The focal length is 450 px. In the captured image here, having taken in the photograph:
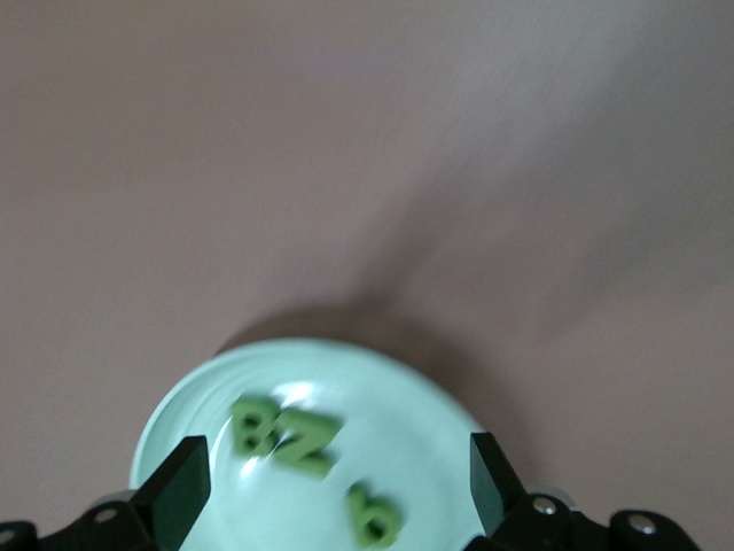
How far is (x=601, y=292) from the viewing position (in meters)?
0.20

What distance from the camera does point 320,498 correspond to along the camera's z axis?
9.32 inches

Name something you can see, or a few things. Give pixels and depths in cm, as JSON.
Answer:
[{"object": "plate", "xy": [447, 426], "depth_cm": 20.5}]

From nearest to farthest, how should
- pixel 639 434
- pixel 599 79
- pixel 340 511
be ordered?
pixel 599 79
pixel 639 434
pixel 340 511

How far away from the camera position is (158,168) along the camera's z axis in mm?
228

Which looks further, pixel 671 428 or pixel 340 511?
pixel 340 511

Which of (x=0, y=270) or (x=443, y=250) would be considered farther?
(x=0, y=270)

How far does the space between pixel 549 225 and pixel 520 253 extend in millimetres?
18

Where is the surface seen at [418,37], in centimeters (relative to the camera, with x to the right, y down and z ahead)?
(2.2, -10.6, 19.6)

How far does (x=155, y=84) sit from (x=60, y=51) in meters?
0.06

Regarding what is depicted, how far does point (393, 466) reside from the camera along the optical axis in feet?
0.74

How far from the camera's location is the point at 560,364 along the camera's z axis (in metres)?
0.21

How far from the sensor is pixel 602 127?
0.19 metres

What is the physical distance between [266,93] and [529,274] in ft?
0.49

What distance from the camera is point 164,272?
237 millimetres

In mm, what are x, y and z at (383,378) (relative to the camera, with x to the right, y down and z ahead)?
(7, 47, 208)

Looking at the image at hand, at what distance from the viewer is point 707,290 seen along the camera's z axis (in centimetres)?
19.2

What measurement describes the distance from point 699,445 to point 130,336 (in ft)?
0.96
